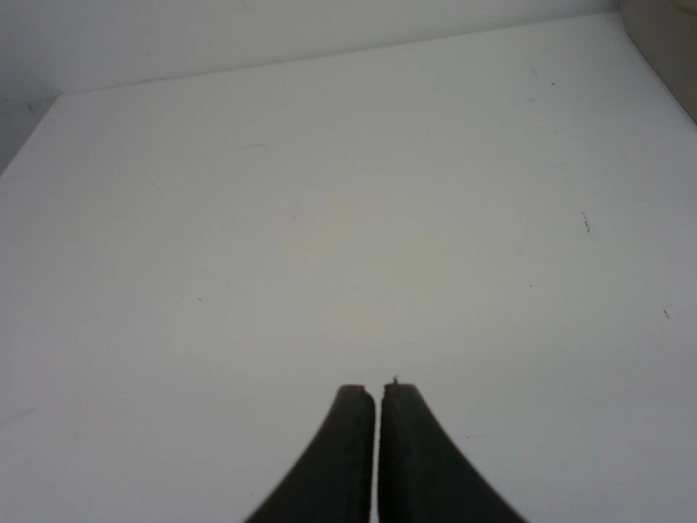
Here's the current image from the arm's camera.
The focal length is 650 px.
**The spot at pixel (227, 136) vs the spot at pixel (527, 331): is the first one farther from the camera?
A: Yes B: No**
A: Yes

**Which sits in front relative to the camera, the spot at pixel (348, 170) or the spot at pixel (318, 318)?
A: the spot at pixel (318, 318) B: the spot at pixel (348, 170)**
A: the spot at pixel (318, 318)

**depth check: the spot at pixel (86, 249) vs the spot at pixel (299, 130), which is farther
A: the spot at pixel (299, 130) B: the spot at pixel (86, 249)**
A: the spot at pixel (299, 130)

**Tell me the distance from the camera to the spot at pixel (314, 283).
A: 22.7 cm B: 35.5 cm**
B: 35.5 cm

